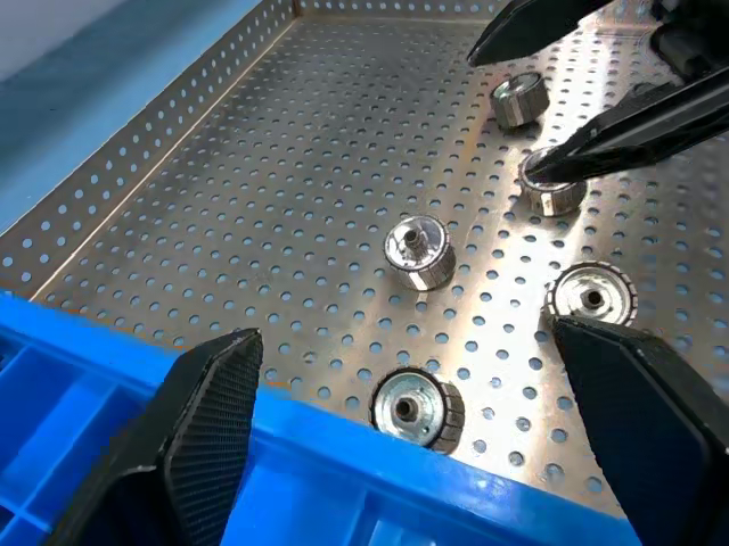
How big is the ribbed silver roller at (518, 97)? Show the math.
Real size ≈ 4.0 cm
Edge pixels: (511, 77), (528, 122)
Size in the image = √((528 − 511)² + (122 − 77)²) = 48 px
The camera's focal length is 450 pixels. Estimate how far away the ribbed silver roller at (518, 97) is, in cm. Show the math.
Distance = focal length × real size / size in the image = 450 × 4.0 / 48 = 37.5 cm
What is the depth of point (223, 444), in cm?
7.9
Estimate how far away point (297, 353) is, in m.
0.287
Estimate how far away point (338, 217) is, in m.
0.352
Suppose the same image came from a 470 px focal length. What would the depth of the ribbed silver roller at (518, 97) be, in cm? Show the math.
Distance = focal length × real size / size in the image = 470 × 4.0 / 48 = 39.2 cm
